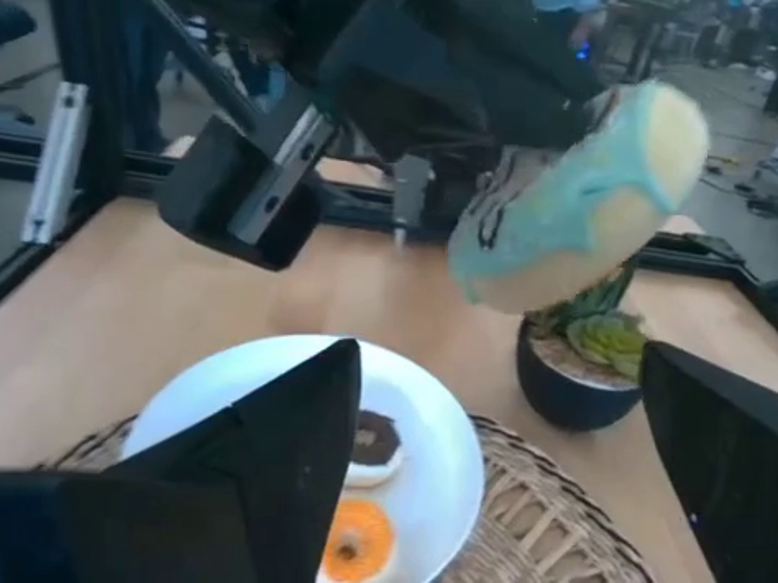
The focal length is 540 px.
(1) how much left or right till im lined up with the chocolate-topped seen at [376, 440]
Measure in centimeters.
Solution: 5.3 cm left.
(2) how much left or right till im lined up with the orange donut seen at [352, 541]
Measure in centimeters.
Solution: 5.7 cm left.
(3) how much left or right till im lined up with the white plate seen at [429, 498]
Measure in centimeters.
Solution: 2.1 cm left.
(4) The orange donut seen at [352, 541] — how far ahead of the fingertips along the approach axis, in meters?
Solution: 0.103 m along the approach axis.
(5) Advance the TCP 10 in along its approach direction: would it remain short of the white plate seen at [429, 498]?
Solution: Nope.
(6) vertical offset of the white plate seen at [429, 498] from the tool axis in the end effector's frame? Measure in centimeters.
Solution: Move 16.6 cm down.
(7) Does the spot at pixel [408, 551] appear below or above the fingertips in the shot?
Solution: In the shot, the spot at pixel [408, 551] is below the fingertips.
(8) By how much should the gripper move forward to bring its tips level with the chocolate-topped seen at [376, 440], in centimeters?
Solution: It's 16.6 cm.
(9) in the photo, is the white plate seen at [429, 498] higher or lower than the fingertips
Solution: In the photo, the white plate seen at [429, 498] appears lower than the fingertips.
